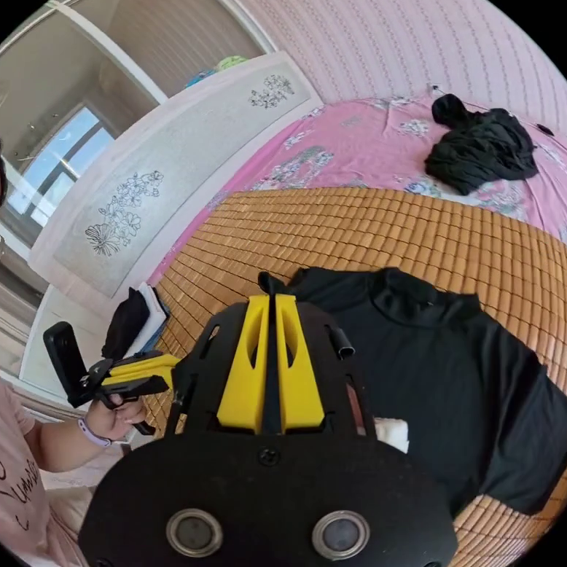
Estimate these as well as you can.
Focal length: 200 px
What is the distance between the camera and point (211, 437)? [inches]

1.7

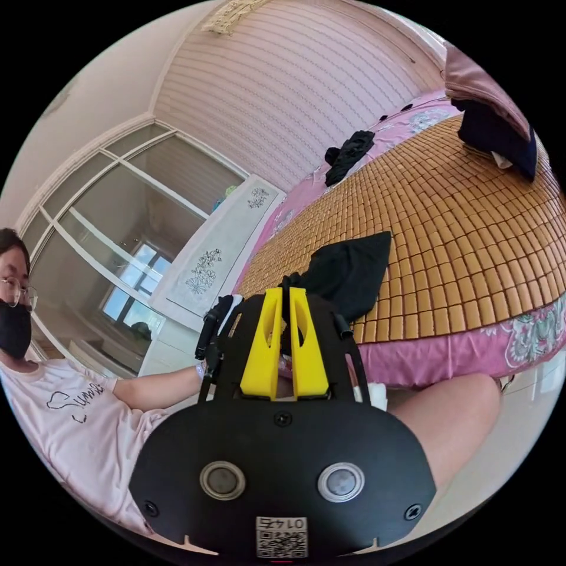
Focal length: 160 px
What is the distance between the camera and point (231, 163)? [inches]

69.0

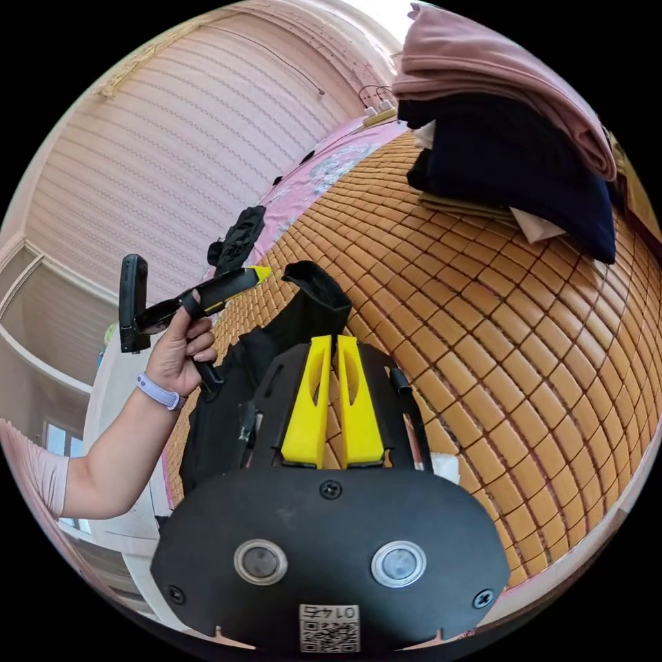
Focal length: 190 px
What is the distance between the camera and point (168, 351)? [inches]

7.5

